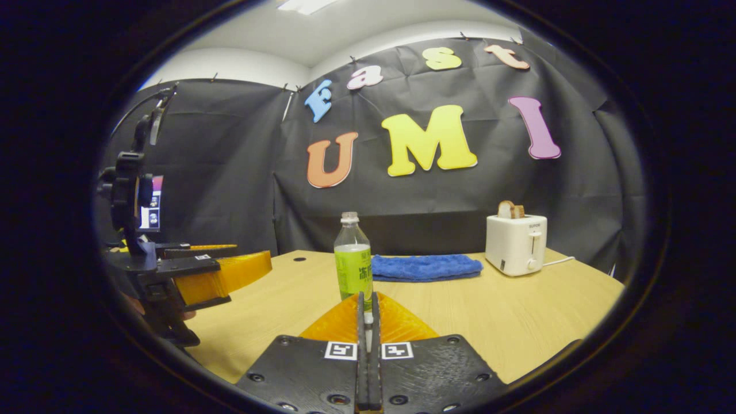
Q1. Which of the two, the spot at pixel (485, 291) or the spot at pixel (237, 181), is further from the camera?
A1. The spot at pixel (237, 181).

Q2. Which of the two, the spot at pixel (244, 138) or the spot at pixel (480, 213), is further from the camera?
A2. The spot at pixel (244, 138).

Q3. Which of the two, the spot at pixel (221, 188) or the spot at pixel (520, 233), is further from the camera?
A3. The spot at pixel (221, 188).

Q4. distance camera the spot at pixel (301, 121)
In cm, please.
A4. About 101.6 cm.

Q5. What distance is there between the spot at pixel (237, 181) and the spot at pixel (520, 233), in cm?
A5. About 125.3 cm.

Q6. Find the distance between the spot at pixel (221, 188) and the spot at pixel (301, 121). In cm, please.
A6. About 68.1 cm.

